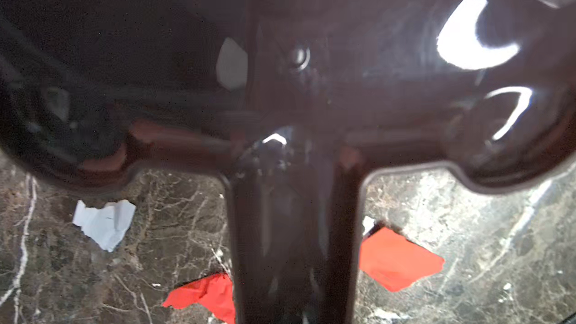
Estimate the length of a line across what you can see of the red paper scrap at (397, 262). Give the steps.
Physical size ≈ 4.1 cm
Edge pixels: (384, 287), (409, 241)
Size in pixels = √((409 - 384)² + (287 - 241)²) = 52 px
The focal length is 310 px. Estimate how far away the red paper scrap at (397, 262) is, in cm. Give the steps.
Depth = focal length × physical size / size in pixels = 310 × 4.1 / 52 = 24.4 cm
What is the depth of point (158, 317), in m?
0.32
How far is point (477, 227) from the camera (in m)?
0.22
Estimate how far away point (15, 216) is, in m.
0.34
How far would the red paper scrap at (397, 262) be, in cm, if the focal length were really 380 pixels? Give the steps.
Depth = focal length × physical size / size in pixels = 380 × 4.1 / 52 = 30.0 cm
